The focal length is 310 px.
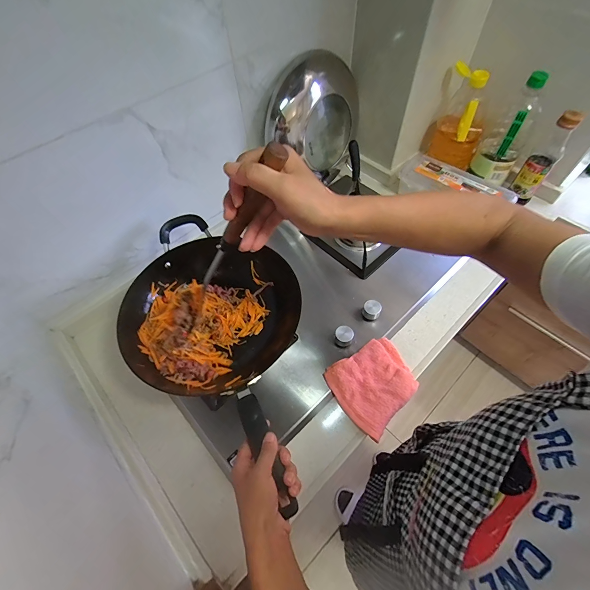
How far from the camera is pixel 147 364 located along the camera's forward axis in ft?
1.72

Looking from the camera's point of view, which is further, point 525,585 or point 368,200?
point 368,200

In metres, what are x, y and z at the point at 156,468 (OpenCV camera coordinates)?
(-0.241, 0.302, 0.547)

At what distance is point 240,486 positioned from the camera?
1.195ft

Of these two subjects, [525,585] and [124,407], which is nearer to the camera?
[525,585]

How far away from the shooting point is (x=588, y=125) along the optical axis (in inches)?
25.55

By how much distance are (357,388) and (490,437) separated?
332mm

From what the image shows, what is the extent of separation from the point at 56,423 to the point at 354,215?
478 millimetres

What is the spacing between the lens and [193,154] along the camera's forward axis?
633 millimetres

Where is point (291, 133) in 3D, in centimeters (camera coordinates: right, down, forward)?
(-1.0, -39.3, 76.7)

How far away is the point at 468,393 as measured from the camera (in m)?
1.55

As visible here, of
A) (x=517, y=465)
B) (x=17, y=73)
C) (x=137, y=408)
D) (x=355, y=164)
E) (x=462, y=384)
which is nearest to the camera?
(x=517, y=465)

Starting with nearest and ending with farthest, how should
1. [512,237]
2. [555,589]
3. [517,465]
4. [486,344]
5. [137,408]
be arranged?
[555,589]
[517,465]
[512,237]
[137,408]
[486,344]

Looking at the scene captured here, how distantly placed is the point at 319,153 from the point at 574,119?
538 mm

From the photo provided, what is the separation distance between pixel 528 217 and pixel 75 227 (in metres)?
0.72

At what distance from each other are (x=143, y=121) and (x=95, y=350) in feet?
1.51

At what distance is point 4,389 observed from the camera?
0.38 metres

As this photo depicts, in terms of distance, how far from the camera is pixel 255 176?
27.4 centimetres

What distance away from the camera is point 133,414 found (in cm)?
59.0

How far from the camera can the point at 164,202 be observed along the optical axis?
0.66m

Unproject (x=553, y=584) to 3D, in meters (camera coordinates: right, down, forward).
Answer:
(0.154, 0.173, 0.187)

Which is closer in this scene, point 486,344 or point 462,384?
point 486,344

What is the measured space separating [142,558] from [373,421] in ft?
1.27
